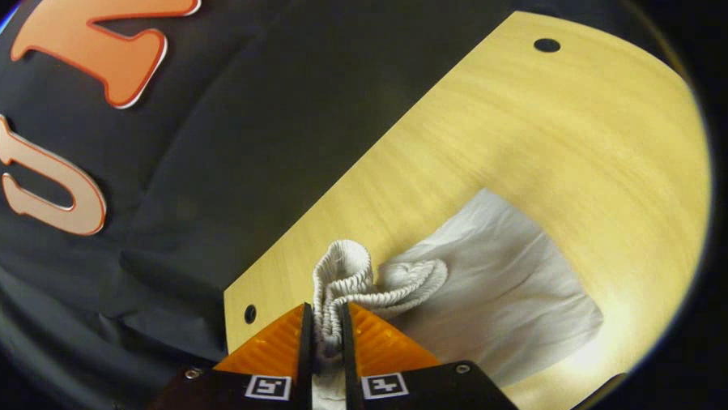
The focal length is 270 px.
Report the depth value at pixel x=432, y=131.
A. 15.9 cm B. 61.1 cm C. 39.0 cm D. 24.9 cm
C
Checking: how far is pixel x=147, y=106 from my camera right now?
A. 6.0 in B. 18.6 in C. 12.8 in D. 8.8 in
D
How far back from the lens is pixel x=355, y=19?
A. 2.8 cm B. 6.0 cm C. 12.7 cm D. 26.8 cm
D
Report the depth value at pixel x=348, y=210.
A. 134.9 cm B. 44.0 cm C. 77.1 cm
B
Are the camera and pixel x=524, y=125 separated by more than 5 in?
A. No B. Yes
B
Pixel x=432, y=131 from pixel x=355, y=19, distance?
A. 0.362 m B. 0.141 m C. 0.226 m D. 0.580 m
C
